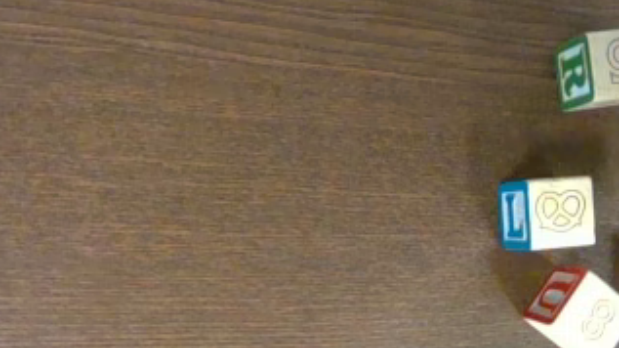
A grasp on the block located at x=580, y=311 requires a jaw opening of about 4 centimetres.
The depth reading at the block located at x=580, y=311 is 27 centimetres.
